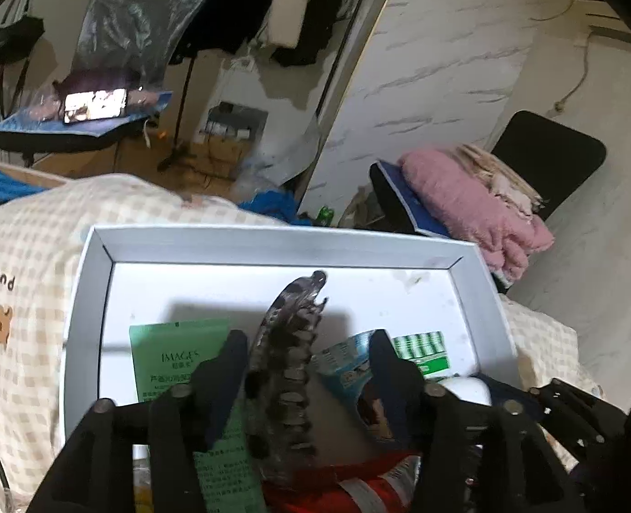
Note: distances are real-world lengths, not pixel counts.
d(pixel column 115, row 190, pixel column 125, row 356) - 5.0in.
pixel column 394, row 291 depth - 7.7in.
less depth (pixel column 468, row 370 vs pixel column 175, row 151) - Pixel column 468, row 370.
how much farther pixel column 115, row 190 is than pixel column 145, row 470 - 3.4in.
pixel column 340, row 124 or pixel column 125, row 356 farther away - Pixel column 340, row 124.
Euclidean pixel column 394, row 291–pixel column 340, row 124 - 39.1in.
